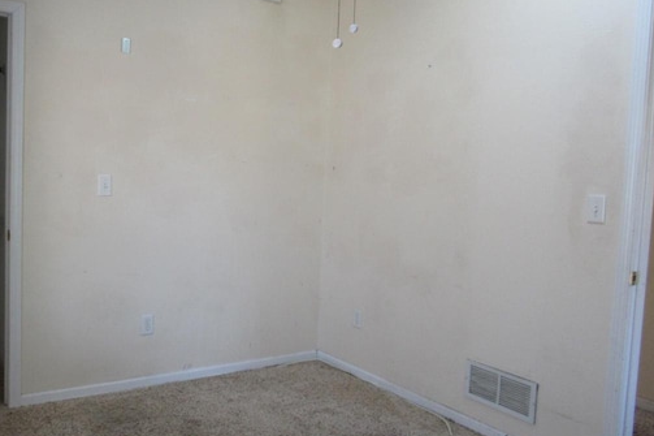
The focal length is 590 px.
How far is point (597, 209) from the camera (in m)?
2.383
